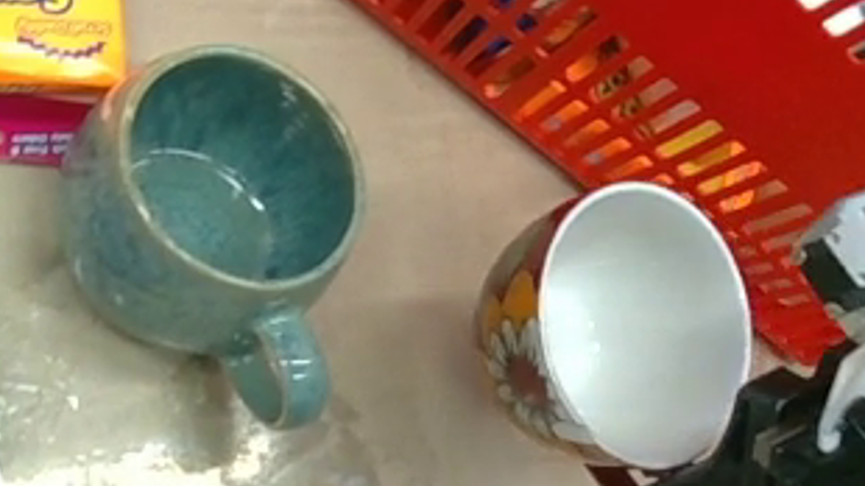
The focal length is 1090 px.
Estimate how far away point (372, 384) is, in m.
0.492
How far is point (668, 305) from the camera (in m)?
0.463
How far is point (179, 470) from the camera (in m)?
0.435
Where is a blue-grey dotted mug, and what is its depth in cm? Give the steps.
Position in the image: (213, 205)
Endpoints: (156, 342), (313, 92)
Span in the image = √((313 − 156)² + (342 − 92)²) = 295 px
Real span ≈ 11.1 cm
Depth = focal length × real span / span in the image = 1090 × 11.1 / 295 = 41.0 cm
